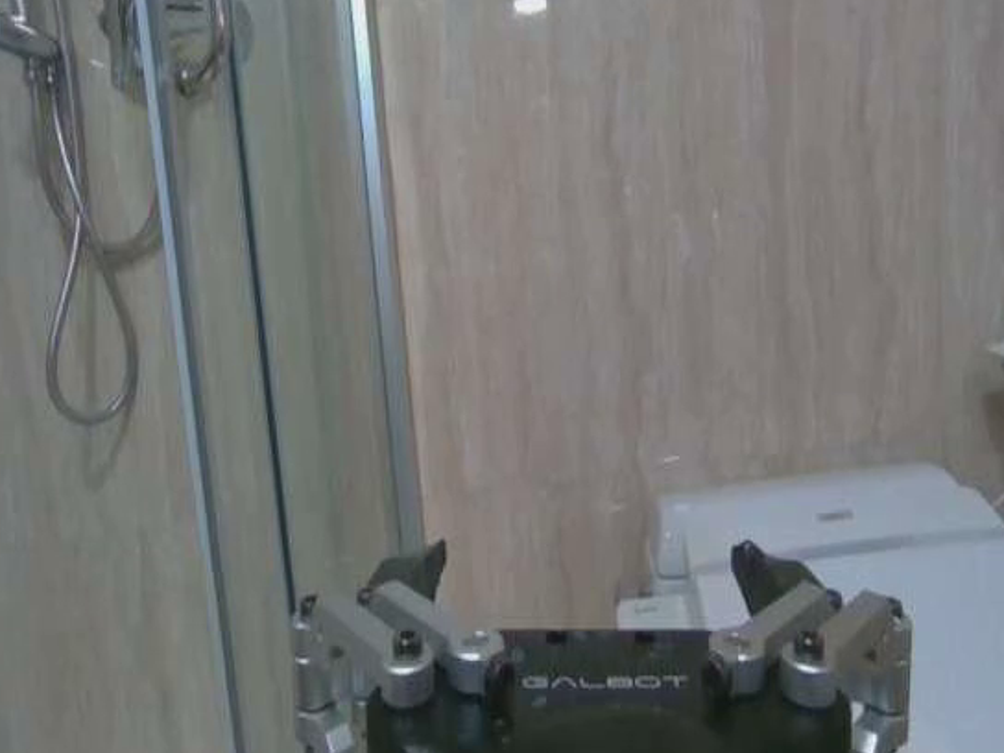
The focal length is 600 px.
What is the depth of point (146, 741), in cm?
101.5
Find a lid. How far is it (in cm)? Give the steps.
Pixel: (833, 513)
Edges: (653, 538), (981, 496)
Size in pixels = sqrt((981 - 653)**2 + (538 - 496)**2) = 331 px
Actual size ~ 42.1 cm
Distance from the camera = focal length * actual size / size in pixels = 600 * 42.1 / 331 = 76.3 cm
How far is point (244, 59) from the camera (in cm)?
60.8
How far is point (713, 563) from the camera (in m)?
0.696
